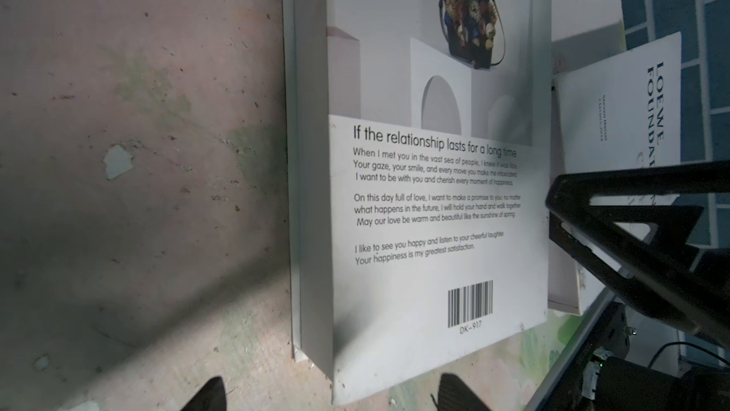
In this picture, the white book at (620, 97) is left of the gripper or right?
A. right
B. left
A
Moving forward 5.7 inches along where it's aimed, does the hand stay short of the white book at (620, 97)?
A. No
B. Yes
B
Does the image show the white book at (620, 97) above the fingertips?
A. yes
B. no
A
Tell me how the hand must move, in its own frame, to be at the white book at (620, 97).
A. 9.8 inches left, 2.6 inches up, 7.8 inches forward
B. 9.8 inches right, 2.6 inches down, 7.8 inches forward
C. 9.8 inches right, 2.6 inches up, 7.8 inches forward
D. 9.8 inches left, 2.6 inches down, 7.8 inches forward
C
